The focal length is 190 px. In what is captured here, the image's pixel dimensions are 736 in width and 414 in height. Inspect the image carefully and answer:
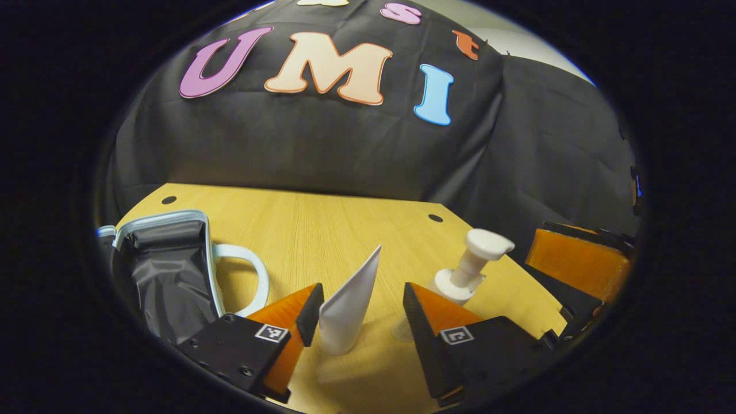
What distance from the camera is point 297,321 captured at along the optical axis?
0.265 feet

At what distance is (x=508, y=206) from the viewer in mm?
549

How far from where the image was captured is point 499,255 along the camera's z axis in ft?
0.332

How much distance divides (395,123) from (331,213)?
14.48 inches

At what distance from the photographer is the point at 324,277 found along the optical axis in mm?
265

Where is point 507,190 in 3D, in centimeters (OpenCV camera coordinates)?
(54.0, -8.6, 56.0)

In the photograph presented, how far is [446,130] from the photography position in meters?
0.576

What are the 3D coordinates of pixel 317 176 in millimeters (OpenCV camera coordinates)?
(-154, -117, 534)

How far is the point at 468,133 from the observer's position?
2.010ft

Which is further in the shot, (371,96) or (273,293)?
(371,96)

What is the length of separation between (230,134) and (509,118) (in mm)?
1021

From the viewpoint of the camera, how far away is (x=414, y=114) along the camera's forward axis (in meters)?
0.516

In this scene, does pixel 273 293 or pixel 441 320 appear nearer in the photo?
pixel 441 320

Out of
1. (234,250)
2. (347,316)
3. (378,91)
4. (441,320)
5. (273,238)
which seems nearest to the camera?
(441,320)

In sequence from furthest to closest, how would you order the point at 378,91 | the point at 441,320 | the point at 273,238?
the point at 378,91, the point at 273,238, the point at 441,320

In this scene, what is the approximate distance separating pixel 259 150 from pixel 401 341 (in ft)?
1.896

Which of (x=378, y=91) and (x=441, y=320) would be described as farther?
(x=378, y=91)

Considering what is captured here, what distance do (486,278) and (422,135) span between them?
53.2 cm

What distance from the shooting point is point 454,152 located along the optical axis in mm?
634

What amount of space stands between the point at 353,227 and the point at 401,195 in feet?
0.987

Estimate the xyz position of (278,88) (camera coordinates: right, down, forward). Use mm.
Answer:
(-237, -367, 342)

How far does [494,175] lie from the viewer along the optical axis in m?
0.624

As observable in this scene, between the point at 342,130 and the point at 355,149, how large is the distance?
2.92 inches
